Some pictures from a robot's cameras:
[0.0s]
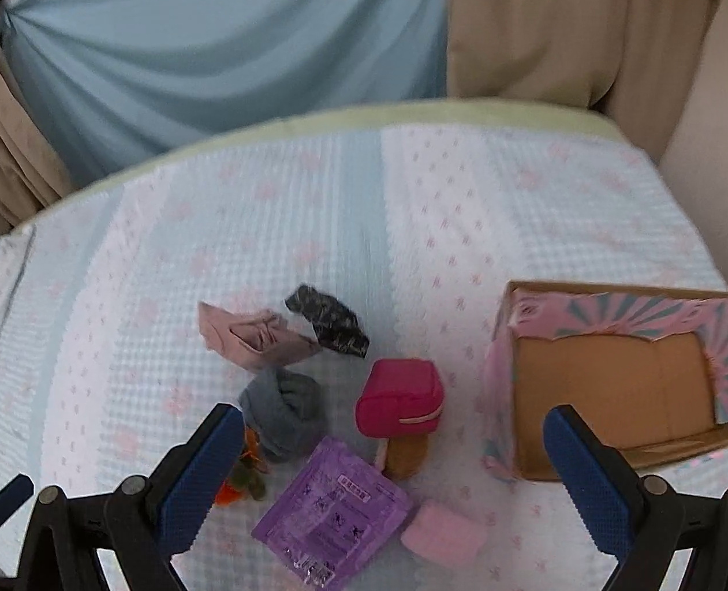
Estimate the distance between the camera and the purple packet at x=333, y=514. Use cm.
28.9

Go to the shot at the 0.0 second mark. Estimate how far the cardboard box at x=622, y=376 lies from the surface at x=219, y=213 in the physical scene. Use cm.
62.2

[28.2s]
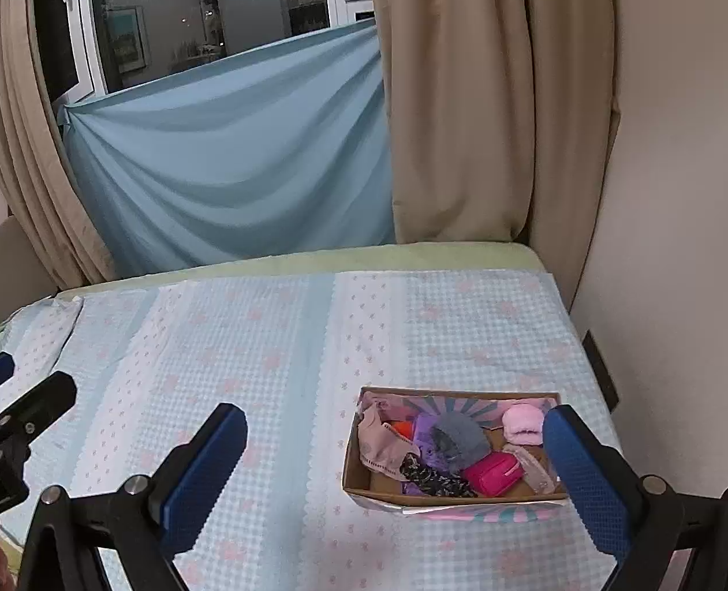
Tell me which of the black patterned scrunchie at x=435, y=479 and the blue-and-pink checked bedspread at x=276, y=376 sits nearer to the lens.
black patterned scrunchie

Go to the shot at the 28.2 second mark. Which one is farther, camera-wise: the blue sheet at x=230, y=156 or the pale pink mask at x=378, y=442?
blue sheet

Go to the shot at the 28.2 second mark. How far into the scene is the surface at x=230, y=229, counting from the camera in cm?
122.1

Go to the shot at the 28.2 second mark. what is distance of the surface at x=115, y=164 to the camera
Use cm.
102.1

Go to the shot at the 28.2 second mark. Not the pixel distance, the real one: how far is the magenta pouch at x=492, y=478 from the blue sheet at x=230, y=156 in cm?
112.3

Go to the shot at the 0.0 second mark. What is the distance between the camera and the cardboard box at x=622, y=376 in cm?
31.7

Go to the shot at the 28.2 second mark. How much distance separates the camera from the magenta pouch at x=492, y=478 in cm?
40.2

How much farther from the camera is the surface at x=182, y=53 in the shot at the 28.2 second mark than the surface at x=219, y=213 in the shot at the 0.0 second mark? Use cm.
143.2

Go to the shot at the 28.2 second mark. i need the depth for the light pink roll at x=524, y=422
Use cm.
46.6

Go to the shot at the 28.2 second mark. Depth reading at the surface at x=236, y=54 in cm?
82.5

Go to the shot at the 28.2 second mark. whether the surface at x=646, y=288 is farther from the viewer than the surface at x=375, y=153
no

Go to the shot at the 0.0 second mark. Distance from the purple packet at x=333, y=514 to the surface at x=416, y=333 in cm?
21.4

